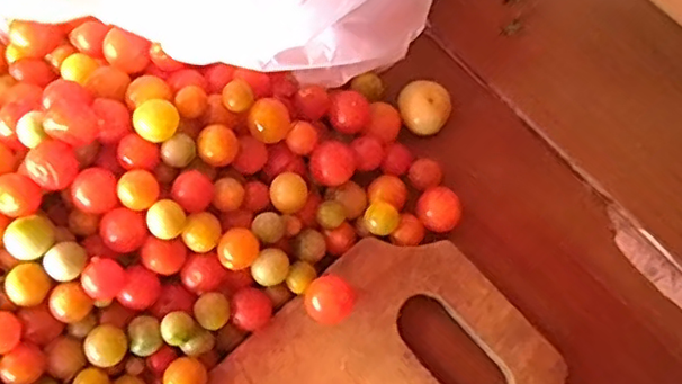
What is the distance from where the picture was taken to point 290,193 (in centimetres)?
30.8

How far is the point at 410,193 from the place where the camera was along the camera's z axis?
0.34m

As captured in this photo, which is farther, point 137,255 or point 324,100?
point 324,100

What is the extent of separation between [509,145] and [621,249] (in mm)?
76

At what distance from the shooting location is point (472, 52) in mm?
367

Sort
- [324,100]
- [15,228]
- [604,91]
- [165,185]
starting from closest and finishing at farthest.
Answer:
[15,228], [165,185], [324,100], [604,91]

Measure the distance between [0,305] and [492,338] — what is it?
214 mm

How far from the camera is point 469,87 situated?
36.3 cm

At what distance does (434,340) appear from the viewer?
0.32 m

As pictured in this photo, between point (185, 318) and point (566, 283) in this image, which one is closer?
point (185, 318)

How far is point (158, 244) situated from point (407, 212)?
0.392ft

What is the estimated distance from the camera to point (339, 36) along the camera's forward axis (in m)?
0.31

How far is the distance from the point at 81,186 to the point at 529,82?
0.754 feet

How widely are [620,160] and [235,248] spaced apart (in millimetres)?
204

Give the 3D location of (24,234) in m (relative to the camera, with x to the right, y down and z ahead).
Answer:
(-0.127, 0.017, 0.271)

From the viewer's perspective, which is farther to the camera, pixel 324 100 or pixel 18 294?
pixel 324 100

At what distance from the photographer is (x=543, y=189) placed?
0.35m

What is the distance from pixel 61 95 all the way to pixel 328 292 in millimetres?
142

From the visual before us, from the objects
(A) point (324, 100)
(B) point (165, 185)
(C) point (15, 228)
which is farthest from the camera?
(A) point (324, 100)

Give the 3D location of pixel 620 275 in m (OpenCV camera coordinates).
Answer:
(0.139, 0.041, 0.336)

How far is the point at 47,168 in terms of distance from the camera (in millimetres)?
277

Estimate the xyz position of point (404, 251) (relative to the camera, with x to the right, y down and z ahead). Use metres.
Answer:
(0.030, 0.028, 0.322)

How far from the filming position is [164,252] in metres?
0.29
